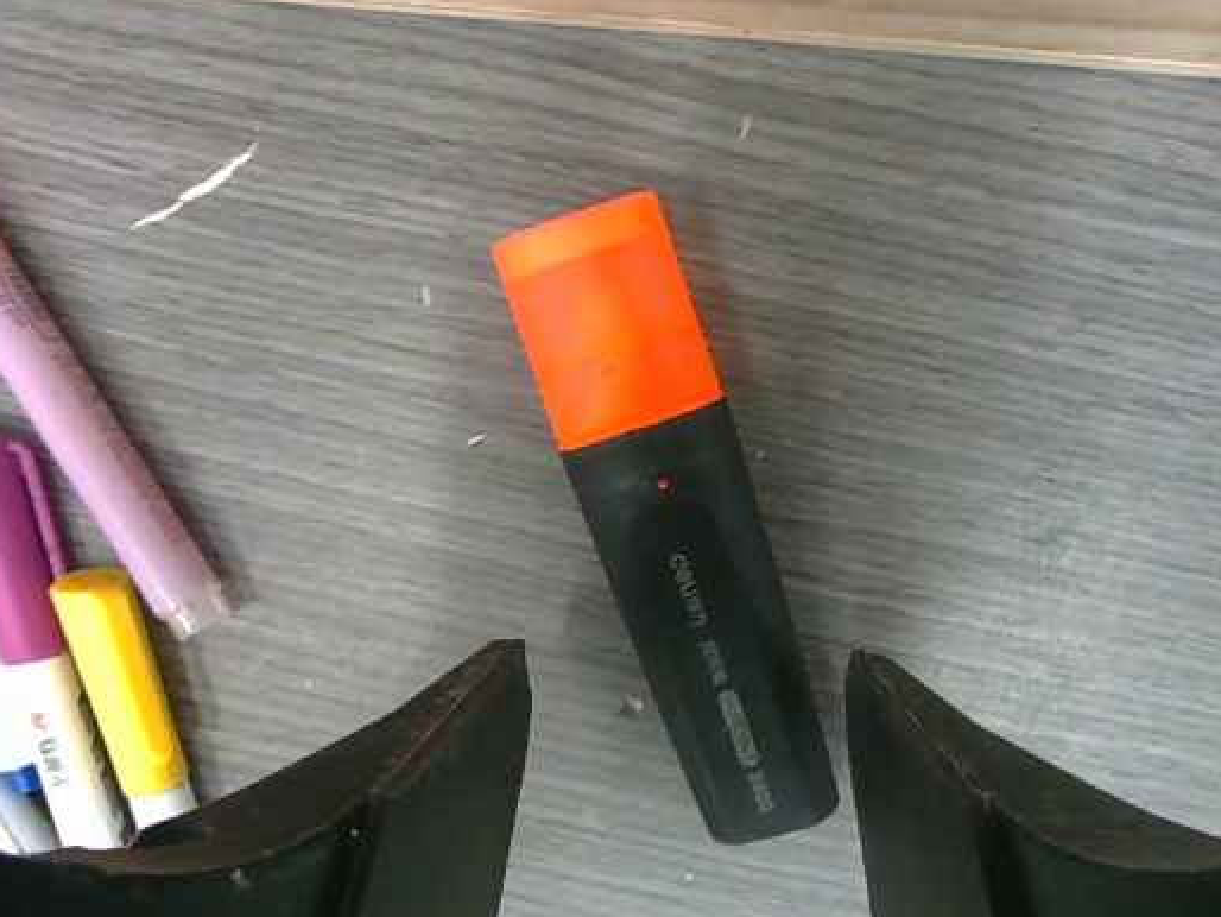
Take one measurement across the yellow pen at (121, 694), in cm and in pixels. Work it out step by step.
True size ≈ 1.3 cm
Edges: (92, 705), (159, 681)
Size in pixels = √((159 − 92)² + (705 − 681)²) = 71 px
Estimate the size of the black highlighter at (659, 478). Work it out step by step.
True size ≈ 10.4 cm
Edges: (571, 214), (778, 833)
Size in pixels = √((778 − 571)² + (833 − 214)²) = 653 px
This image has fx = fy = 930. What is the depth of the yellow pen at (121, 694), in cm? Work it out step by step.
Depth = focal length × true size ÷ size in pixels = 930 × 1.3 ÷ 71 = 17.0 cm
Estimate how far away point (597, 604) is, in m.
0.16
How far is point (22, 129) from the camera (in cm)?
15.2
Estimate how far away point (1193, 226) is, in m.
0.14
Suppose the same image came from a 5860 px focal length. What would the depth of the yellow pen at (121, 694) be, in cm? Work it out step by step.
Depth = focal length × true size ÷ size in pixels = 5860 × 1.3 ÷ 71 = 107.3 cm
